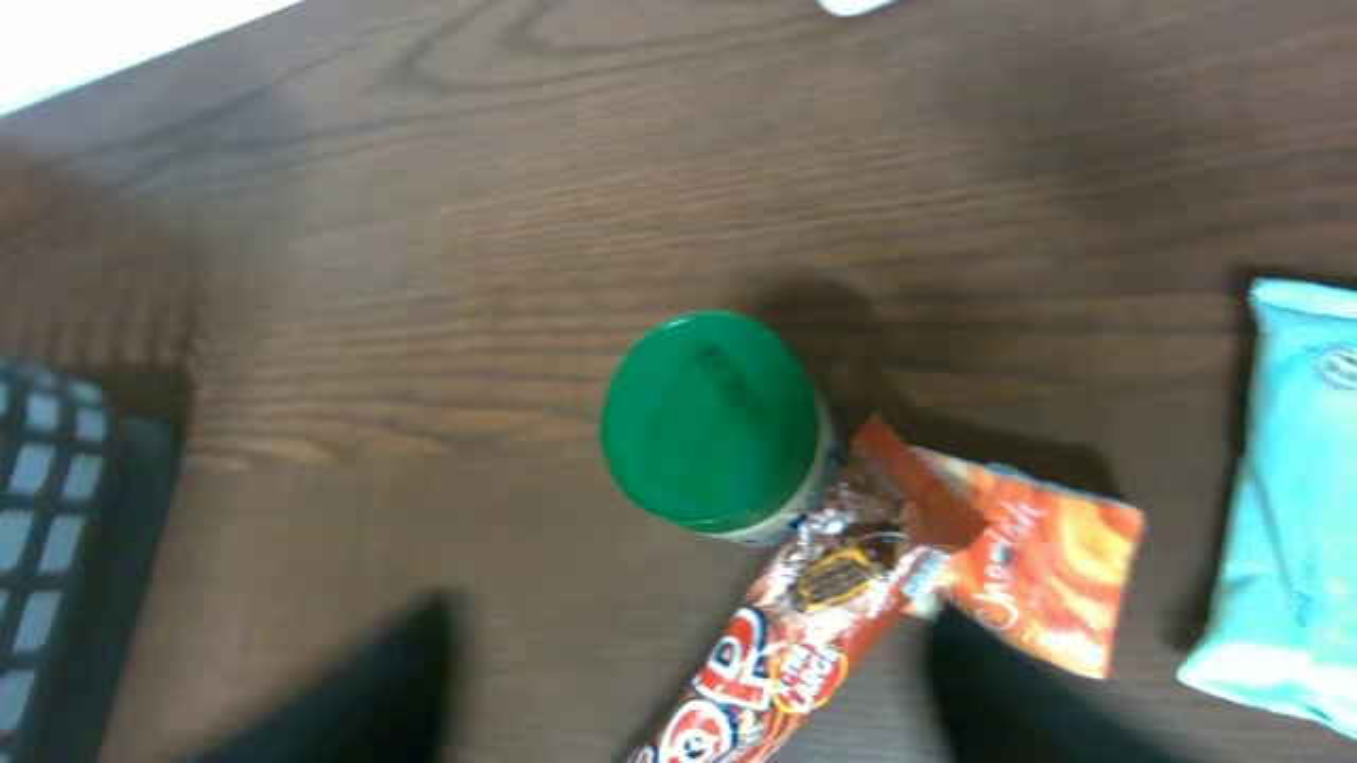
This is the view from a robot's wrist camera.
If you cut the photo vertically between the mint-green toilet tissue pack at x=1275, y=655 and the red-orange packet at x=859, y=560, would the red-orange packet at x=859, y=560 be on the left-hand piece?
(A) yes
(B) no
(A) yes
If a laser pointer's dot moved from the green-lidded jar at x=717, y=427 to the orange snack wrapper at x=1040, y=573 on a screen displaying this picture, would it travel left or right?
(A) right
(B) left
(A) right
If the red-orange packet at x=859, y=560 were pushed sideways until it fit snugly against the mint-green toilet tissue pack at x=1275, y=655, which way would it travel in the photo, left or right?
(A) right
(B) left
(A) right
